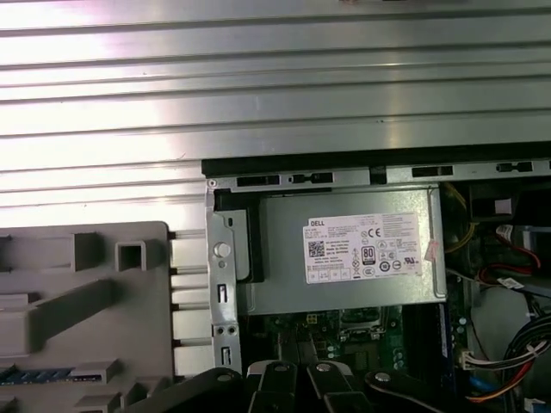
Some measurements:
(1) What's the range from the camera to the spot at (67, 254)?
(A) 7.6 centimeters
(B) 16.8 centimeters
(C) 37.0 centimeters
(D) 81.4 centimeters
Solution: (C) 37.0 centimeters
(2) Along the viewing direction, how far away is the spot at (98, 94)?
(A) 24.8 centimeters
(B) 38.4 centimeters
(C) 15.9 centimeters
(D) 10.3 centimeters
Solution: (B) 38.4 centimeters
(3) what's the real distance the spot at (130, 265) to the spot at (370, 146)
(A) 14.2 centimeters
(B) 6.9 centimeters
(C) 3.3 centimeters
(D) 29.2 centimeters
Solution: (D) 29.2 centimeters
(4) How far is the spot at (157, 294) away from the spot at (67, 254)?
(A) 17.2 centimeters
(B) 10.9 centimeters
Solution: (B) 10.9 centimeters
(5) Give the depth of the spot at (84, 309) relative to the camera.
(A) 88.5 centimeters
(B) 53.0 centimeters
(C) 31.7 centimeters
(D) 148.0 centimeters
Solution: (C) 31.7 centimeters
(6) Give the depth of the spot at (157, 294) relative to the camera.
(A) 70.7 centimeters
(B) 37.2 centimeters
(C) 134.5 centimeters
Solution: (B) 37.2 centimeters
(7) Tell me the distance from the camera to the spot at (3, 241).
(A) 22.5 centimeters
(B) 60.6 centimeters
(C) 36.9 centimeters
(D) 13.7 centimeters
Solution: (C) 36.9 centimeters
